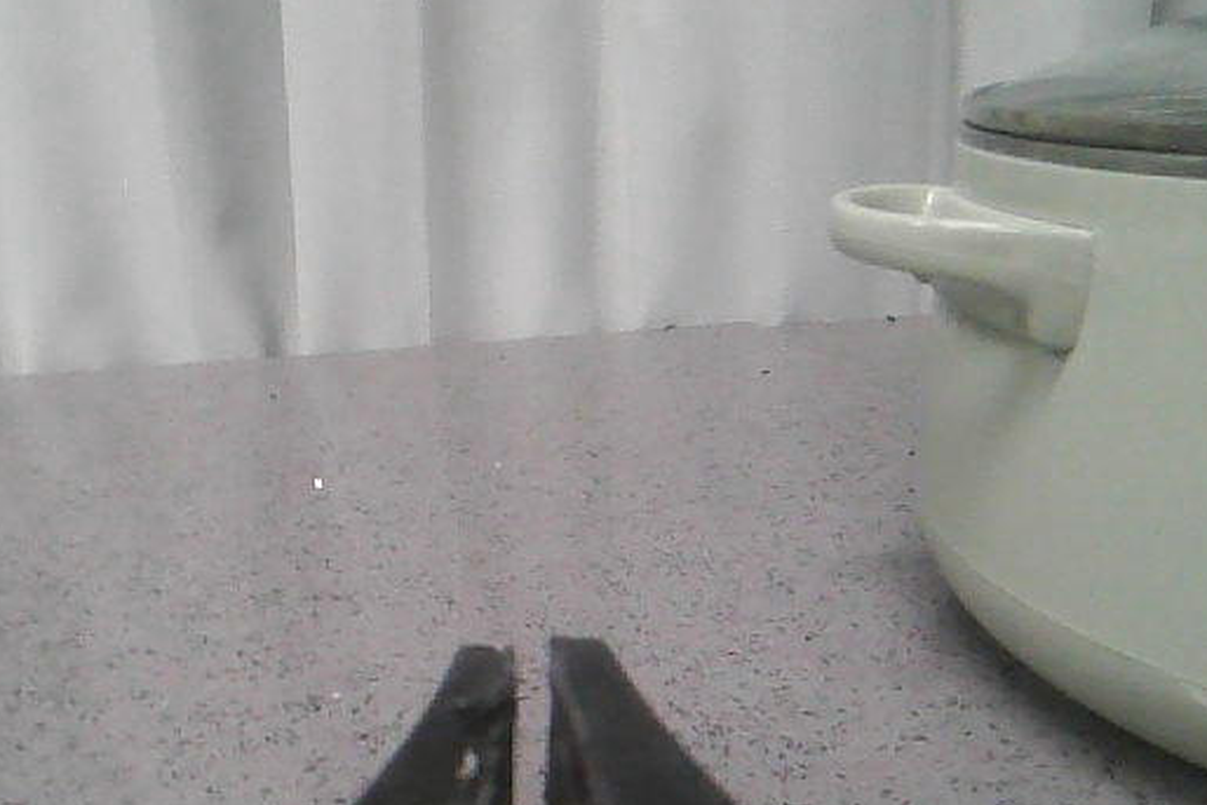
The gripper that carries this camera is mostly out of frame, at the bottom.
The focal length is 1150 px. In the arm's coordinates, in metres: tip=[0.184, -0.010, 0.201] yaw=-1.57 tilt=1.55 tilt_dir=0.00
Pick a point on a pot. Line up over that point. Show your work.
Pot: at (1125, 428)
Where the gripper would land: below the picture
Error right in the picture ~ 0.123 m
Error up in the picture ~ 0.123 m
Picture right, in the arm's axes = (cos(yaw), sin(yaw)) = (cos(-1.57), sin(-1.57)) = (0.001, -1.000)
Picture up, in the arm's axes = (-sin(yaw), cos(yaw)) = (1.000, 0.001)
Move = error right * picture right + error up * picture up = 0.123 * (0.001, -1.000) + 0.123 * (1.000, 0.001) = (0.123, -0.123) m
New position = tip + move = (0.184, -0.010) + (0.123, -0.123) = (0.307, -0.133) m
Length of the move = sqrt(0.123**2 + (-0.123)**2) = 0.174 m
Lined up to begin with (within 0.02 m)? 0.174 >= 0.02, so no
